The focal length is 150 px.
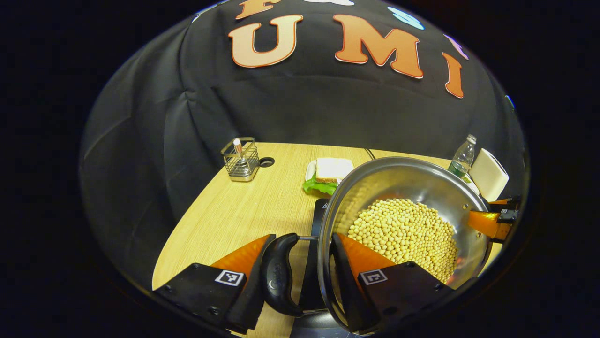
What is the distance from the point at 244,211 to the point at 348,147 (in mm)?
495

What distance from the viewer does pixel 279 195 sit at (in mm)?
383

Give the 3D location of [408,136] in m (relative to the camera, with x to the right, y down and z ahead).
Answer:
(0.478, -0.166, 0.503)

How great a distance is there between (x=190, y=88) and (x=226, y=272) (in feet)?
2.721

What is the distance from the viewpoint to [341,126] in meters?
0.551

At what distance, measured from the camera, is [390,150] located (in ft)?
1.885

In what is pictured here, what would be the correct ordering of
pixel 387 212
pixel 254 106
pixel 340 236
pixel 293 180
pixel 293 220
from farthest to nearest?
pixel 254 106
pixel 293 180
pixel 293 220
pixel 387 212
pixel 340 236

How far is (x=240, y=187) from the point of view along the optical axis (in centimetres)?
41.3

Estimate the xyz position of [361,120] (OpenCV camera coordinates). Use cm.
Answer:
(24.5, -22.1, 51.4)

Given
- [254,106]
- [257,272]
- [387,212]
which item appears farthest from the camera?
[254,106]

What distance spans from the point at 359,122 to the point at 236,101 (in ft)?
1.708

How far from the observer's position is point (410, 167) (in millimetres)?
182

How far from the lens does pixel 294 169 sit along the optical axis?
474mm

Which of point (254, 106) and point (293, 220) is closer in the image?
point (293, 220)

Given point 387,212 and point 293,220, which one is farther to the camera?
point 293,220

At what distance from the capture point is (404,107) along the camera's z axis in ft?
1.393

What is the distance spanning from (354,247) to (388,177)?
14.1cm

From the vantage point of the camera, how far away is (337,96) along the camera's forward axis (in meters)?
0.468

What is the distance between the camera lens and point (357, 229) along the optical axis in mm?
177

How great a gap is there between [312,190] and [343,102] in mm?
377

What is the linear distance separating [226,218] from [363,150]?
568 mm

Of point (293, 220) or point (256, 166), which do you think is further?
point (256, 166)

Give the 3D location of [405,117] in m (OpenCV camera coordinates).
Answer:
(0.427, -0.241, 0.451)
